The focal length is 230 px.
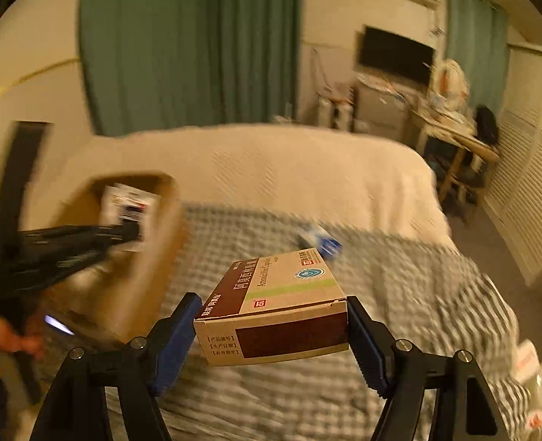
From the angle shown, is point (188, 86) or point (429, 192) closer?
point (429, 192)

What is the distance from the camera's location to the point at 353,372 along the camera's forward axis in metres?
0.257

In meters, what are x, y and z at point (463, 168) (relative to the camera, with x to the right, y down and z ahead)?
(1.624, -0.473, 1.436)

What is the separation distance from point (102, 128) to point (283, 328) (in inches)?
54.11

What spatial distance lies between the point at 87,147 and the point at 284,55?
6.209 ft

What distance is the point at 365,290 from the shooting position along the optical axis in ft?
1.212

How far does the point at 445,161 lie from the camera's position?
4.880 ft

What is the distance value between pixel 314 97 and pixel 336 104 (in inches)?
17.01

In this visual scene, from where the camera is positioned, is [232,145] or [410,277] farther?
[232,145]

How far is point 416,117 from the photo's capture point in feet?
5.451

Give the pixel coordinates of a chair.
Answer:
(460,145)

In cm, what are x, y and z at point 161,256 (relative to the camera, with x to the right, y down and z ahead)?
(-16.5, 5.3, 31.9)

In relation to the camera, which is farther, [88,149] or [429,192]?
[88,149]

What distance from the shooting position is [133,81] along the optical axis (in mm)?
1067

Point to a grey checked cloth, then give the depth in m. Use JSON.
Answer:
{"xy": [272, 397], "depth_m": 0.238}

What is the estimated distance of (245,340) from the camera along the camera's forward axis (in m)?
0.093

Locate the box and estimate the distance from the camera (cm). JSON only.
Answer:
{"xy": [159, 247], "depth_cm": 31.5}

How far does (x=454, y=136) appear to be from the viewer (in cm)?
119.3

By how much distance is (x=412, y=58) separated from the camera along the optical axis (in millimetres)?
1452

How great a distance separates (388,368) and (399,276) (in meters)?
0.380
